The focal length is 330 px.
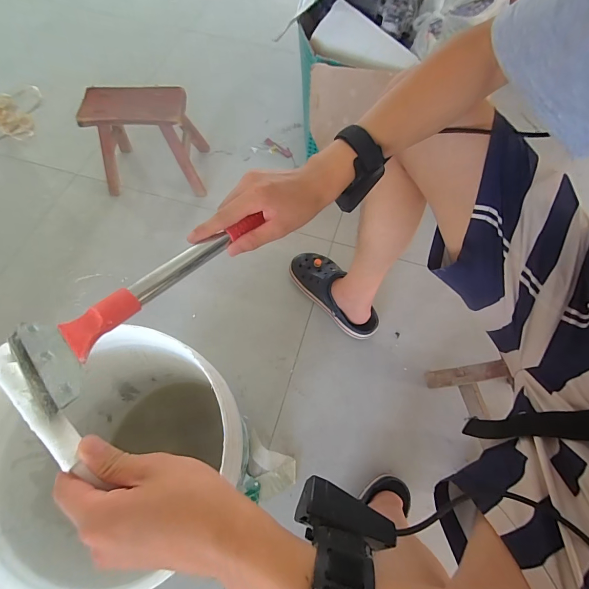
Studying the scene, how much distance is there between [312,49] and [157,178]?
56.0 cm

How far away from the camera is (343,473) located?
68.5cm

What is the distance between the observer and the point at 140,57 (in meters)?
1.62

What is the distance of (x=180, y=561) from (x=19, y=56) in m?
2.15

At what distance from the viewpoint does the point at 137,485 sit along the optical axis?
0.691 ft

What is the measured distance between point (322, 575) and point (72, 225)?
1.06 m

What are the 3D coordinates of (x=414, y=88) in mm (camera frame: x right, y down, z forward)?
(131, -221, 368)

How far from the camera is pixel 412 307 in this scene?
871 mm

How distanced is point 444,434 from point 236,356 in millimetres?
506

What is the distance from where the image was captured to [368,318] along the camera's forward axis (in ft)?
2.59

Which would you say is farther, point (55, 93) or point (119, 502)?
point (55, 93)

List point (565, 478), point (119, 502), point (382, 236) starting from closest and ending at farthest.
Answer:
point (119, 502)
point (565, 478)
point (382, 236)

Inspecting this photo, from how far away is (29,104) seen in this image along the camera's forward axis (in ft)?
3.93

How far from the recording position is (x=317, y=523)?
0.735ft

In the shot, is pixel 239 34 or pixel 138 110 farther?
pixel 239 34

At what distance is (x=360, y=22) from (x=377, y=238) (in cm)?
55.8

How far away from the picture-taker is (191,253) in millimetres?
338

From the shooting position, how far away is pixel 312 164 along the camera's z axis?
14.92 inches

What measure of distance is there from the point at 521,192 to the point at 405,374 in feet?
1.61

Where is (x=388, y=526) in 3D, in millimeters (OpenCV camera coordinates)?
(70, 171, 235)

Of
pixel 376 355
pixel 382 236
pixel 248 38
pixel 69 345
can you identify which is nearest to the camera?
pixel 69 345

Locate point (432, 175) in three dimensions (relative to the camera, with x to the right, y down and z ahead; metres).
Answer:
(0.187, -0.158, 0.453)

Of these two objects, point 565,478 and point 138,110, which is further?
point 138,110
